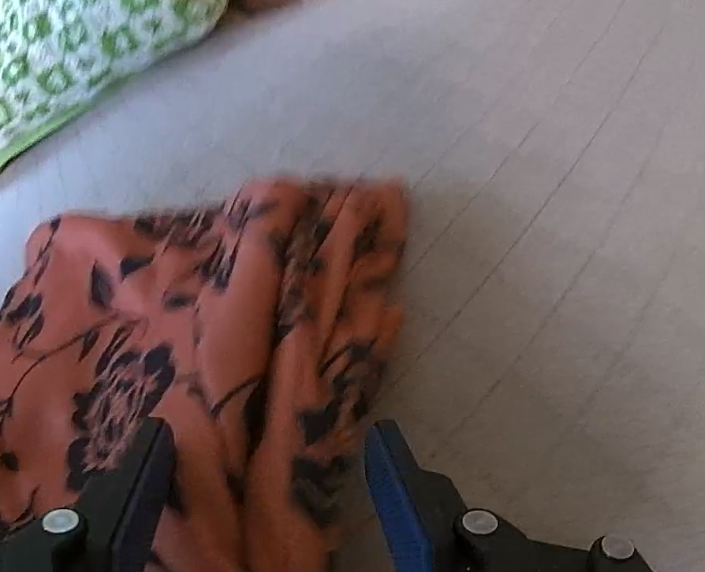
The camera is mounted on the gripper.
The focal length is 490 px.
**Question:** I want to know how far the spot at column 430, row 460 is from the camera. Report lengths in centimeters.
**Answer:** 18.2 centimeters, roughly.

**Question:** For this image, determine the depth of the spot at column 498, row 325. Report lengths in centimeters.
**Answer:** Roughly 20.5 centimeters.

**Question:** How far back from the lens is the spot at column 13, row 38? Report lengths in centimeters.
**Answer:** It's roughly 45.3 centimeters from the lens.

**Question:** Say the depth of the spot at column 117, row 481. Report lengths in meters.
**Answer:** It's about 0.083 meters away.

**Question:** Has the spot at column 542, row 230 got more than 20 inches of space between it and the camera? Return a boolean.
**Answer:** False

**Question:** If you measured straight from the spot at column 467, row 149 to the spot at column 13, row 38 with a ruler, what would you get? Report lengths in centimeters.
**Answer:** Roughly 57.6 centimeters.

